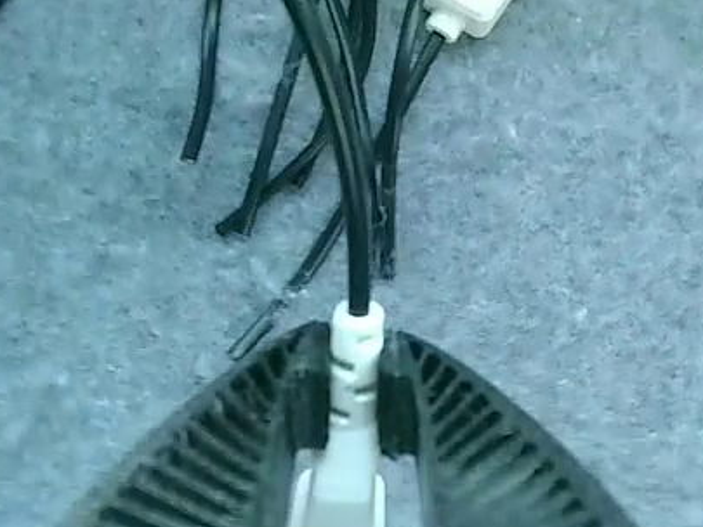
When you look at this photo, can you tell me which of the two, the point at (367,108) or the white two-prong plug at (341,484), is positioned farther away from the camera that took it?
Answer: The point at (367,108)
The point at (330,170) or the point at (275,387): which one is farther away from the camera?
Answer: The point at (330,170)
The point at (545,396) is how far from the white two-prong plug at (341,484)? No need to be exact.
Answer: Roughly 150 millimetres
How far is the point at (665,71) to the point at (367,108)? No need to be exact.
Answer: Roughly 107 millimetres
From where the camera stands, is the point at (238,460) or the point at (665,71) closer?
Answer: The point at (238,460)
